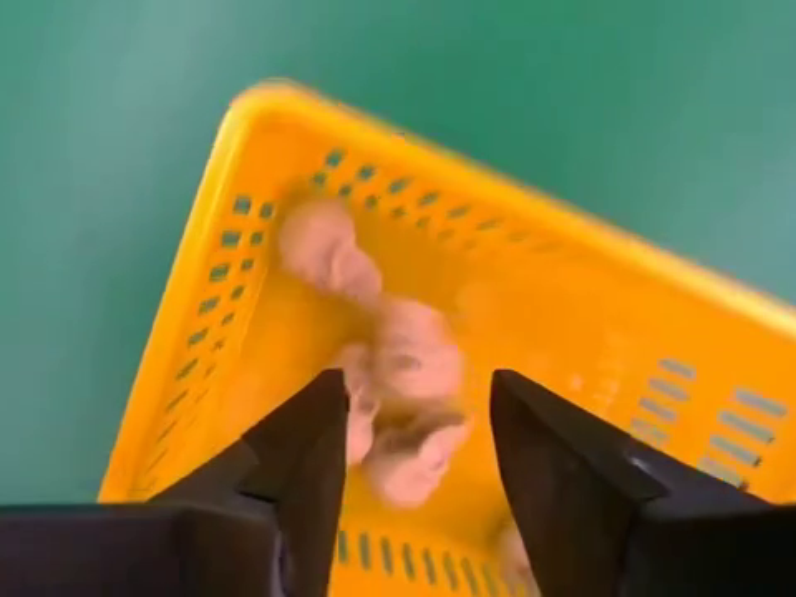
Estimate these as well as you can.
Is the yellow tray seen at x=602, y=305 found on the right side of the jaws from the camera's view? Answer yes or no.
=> Yes.
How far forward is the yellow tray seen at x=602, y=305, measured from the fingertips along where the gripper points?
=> 4.9 cm along the approach axis.
